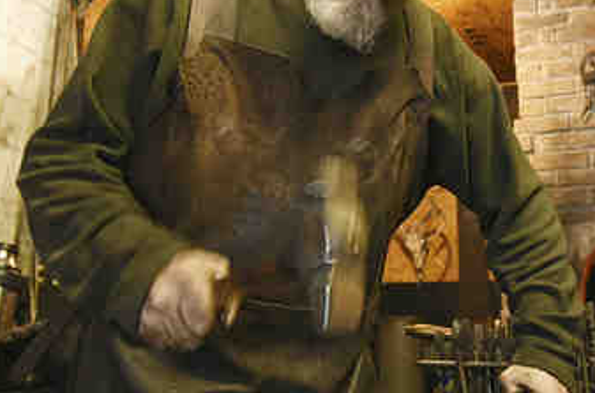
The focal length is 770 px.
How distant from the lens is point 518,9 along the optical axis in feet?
18.3

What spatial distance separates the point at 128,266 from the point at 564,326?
93 cm

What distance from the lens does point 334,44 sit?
164cm

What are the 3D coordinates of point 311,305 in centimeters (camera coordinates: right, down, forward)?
(3, 19, 137)

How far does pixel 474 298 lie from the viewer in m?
6.36

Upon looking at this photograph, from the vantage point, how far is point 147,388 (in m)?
1.39

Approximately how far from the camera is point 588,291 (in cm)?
513

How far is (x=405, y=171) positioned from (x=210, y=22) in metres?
0.54

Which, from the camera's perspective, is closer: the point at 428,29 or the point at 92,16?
the point at 428,29

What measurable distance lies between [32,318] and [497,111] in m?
2.67

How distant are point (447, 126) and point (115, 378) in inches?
35.7

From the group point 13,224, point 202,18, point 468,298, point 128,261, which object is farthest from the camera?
point 468,298

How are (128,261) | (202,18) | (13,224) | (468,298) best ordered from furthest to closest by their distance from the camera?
(468,298), (13,224), (202,18), (128,261)

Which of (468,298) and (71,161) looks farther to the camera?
(468,298)

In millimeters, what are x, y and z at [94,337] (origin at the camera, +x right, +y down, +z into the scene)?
(-379, 263, 1509)

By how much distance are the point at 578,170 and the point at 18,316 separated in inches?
140

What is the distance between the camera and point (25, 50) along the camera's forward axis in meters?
4.03

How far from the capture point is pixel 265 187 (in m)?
1.49

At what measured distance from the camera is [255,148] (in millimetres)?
1505

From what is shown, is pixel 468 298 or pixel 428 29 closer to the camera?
pixel 428 29

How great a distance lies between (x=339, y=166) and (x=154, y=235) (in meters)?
0.34

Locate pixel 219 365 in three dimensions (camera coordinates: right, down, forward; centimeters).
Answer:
(-14, 30, 142)

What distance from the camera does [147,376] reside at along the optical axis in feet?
4.59
